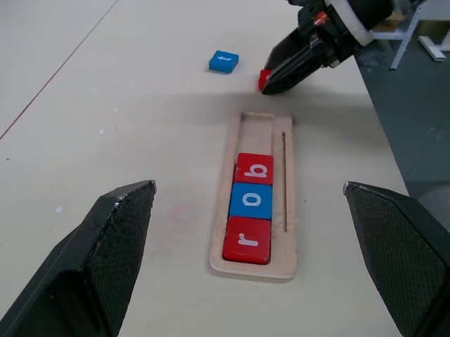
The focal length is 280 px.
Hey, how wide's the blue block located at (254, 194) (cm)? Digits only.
3.0
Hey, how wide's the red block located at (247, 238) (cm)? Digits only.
3.1
